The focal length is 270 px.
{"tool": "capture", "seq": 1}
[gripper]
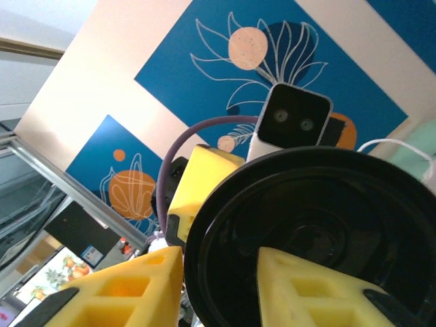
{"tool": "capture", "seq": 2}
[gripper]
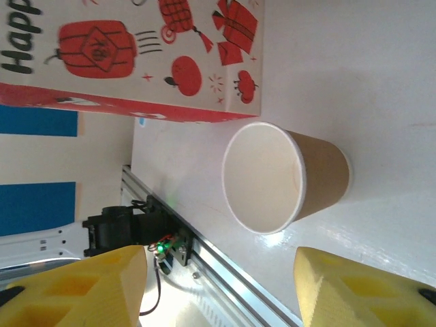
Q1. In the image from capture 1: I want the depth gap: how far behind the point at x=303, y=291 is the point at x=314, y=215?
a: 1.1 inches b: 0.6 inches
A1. a

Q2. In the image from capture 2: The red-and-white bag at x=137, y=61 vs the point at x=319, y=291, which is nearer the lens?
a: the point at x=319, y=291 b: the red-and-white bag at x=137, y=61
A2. a

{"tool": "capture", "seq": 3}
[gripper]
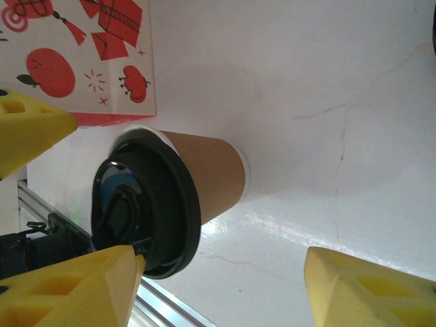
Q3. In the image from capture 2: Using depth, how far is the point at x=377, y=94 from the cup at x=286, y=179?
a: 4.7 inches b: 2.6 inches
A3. a

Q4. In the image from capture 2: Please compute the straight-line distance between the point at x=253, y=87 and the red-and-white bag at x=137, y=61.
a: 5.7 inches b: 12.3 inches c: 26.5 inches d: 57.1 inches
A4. a

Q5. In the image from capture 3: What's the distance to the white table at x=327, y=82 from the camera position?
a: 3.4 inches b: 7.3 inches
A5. b

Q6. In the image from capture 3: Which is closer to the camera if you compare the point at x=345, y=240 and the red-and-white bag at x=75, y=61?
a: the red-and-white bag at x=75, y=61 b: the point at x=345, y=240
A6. b

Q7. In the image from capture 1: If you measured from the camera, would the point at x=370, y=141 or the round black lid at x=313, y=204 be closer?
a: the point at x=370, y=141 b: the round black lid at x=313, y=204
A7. b

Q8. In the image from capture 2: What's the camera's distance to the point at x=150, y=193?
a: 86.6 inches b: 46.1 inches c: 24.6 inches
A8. c

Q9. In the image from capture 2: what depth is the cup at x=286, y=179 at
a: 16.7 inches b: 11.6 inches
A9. b

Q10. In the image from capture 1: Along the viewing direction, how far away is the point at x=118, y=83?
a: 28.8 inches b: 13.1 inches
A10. a

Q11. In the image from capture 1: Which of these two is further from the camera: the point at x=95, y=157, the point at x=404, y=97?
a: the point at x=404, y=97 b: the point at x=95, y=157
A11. b

